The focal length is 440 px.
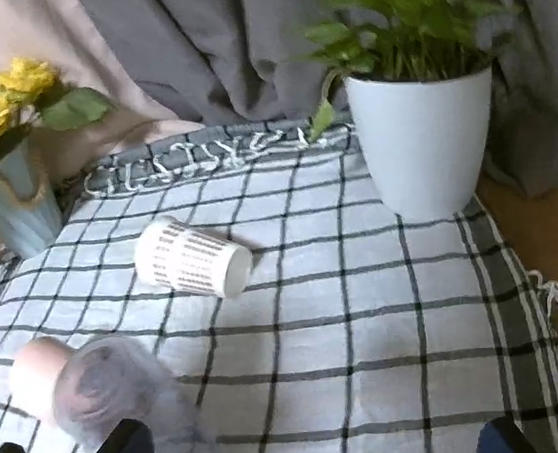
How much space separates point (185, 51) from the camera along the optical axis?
535 millimetres

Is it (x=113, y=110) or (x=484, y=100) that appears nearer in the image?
(x=484, y=100)

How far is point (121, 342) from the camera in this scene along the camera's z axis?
22.5 centimetres

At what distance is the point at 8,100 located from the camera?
1.566 feet

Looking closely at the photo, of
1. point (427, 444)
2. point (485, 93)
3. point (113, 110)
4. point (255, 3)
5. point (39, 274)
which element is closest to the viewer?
point (427, 444)

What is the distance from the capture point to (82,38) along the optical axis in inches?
22.75

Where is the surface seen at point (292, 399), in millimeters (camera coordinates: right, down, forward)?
(9, 128, 308)

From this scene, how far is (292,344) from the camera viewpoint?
0.350 metres

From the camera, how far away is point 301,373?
32.5cm

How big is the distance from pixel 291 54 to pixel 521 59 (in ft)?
0.842

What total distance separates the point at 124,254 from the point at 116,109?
0.805 ft

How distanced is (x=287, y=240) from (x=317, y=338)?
136 mm

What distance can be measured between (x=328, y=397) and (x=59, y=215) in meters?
0.521

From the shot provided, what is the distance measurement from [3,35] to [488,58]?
626mm

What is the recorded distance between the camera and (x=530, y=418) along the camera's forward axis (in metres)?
0.242

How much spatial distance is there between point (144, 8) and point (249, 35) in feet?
0.451

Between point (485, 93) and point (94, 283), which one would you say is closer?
point (485, 93)

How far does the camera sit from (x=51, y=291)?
50.7 centimetres

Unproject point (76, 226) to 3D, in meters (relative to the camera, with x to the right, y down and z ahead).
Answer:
(-0.306, -0.010, 0.621)

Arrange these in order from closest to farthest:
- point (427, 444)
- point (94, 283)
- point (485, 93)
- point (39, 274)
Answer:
point (427, 444)
point (485, 93)
point (94, 283)
point (39, 274)

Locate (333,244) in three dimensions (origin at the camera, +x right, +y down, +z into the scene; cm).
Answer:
(5.3, 1.8, 43.3)

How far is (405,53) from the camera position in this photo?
0.369 meters
